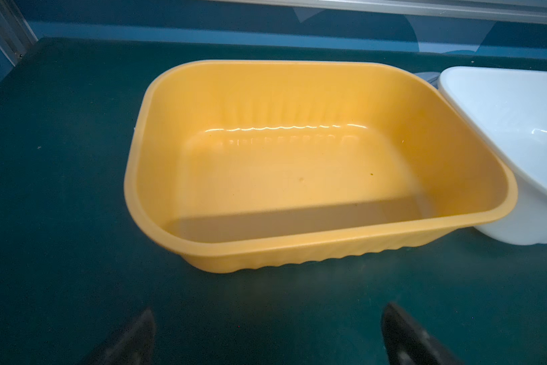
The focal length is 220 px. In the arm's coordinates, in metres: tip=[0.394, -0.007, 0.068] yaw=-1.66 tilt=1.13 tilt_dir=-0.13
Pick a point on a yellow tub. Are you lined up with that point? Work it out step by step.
Yellow tub: pixel (290, 161)
Where the gripper would land if lowered vertically: (257, 332)
Gap right in the image ≈ 0.030 m
Gap up in the image ≈ 0.130 m
Image right, in the arm's axes = (cos(yaw), sin(yaw)) = (cos(-1.66), sin(-1.66)) = (-0.089, -0.996)
Image up, in the arm's axes = (-sin(yaw), cos(yaw)) = (0.996, -0.089)
Move = gap right * image right + gap up * image up = 0.030 * (-0.089, -0.996) + 0.130 * (0.996, -0.089) = (0.127, -0.041) m
Target = tip + move = (0.394, -0.007) + (0.127, -0.041) = (0.521, -0.048) m
Distance to move = sqrt(0.127^2 + (-0.041)^2) = 0.133 m
Lined up (within 0.02 m)? 0.133 >= 0.02, so no
